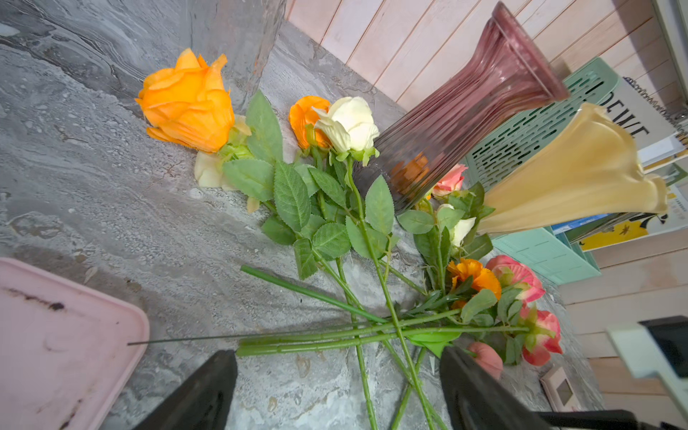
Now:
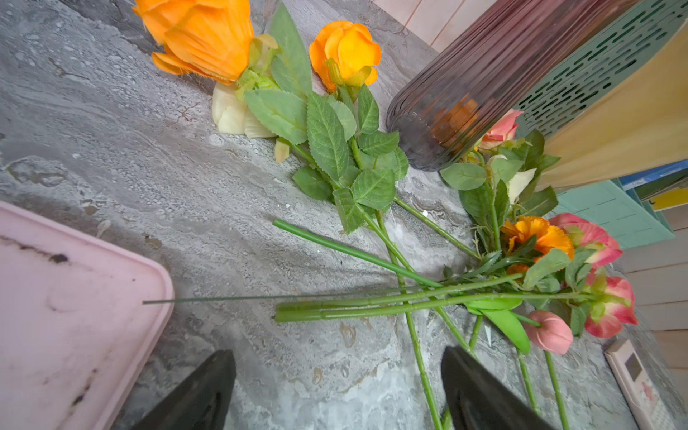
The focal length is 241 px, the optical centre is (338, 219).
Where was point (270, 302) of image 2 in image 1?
[234, 338]
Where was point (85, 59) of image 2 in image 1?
[86, 125]
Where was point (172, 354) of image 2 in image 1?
[143, 386]
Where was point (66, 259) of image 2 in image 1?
[62, 307]
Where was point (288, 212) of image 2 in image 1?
[256, 256]
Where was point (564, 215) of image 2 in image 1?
[501, 257]
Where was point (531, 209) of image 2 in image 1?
[472, 252]
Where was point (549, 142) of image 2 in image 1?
[489, 193]
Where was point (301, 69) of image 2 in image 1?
[273, 138]
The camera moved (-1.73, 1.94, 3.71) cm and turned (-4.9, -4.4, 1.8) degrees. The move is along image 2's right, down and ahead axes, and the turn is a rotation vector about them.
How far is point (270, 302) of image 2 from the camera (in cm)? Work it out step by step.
Match in image 1: (234, 338)
Lens distortion: small, but non-square pixels can throw off triangulation
Estimated depth: about 15.7 cm
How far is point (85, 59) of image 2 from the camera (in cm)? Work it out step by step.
Match in image 1: (86, 125)
Lens distortion: small, but non-square pixels can throw off triangulation
Estimated depth: about 15.8 cm
